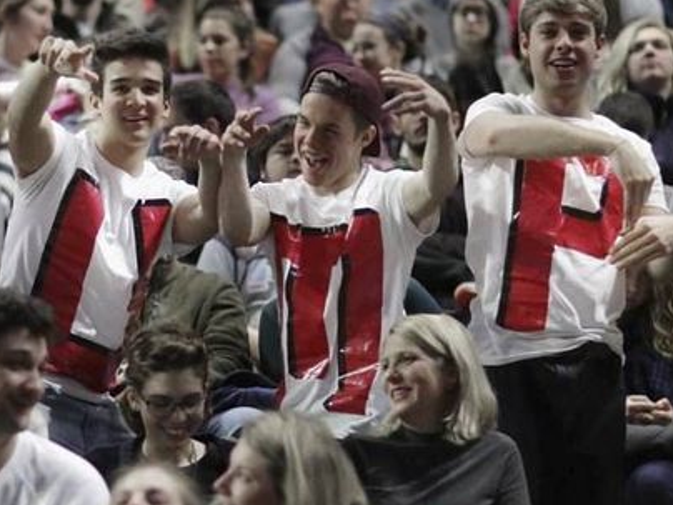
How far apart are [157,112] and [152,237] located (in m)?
0.35

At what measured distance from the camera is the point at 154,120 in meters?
17.0

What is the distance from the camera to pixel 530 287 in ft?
55.4

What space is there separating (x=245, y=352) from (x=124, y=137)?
1.84 metres

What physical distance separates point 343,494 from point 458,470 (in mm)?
1995

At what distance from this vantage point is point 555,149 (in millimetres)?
16639

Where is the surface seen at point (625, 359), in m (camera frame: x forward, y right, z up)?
(18.38, 0.86, -0.32)

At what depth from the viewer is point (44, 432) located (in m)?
16.0

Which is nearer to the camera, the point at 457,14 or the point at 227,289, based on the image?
the point at 227,289

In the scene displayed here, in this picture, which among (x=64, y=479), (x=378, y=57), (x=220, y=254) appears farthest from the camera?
(x=378, y=57)

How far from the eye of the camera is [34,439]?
14.2 metres

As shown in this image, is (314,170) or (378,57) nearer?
(314,170)

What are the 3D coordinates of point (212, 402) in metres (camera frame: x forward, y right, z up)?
(18.09, -0.37, -0.44)

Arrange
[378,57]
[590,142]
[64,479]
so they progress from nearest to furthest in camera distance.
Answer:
[64,479]
[590,142]
[378,57]

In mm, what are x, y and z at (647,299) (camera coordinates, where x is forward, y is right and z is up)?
(18115, 915, -138)

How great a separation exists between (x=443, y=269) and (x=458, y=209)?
3.07 ft

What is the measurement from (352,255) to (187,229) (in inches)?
18.2

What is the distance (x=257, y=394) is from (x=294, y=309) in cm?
100

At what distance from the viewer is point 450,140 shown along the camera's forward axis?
16505 mm

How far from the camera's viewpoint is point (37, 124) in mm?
16533

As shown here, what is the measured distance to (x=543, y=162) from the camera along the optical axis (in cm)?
1700

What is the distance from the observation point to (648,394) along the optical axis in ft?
60.0

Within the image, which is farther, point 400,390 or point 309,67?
point 309,67
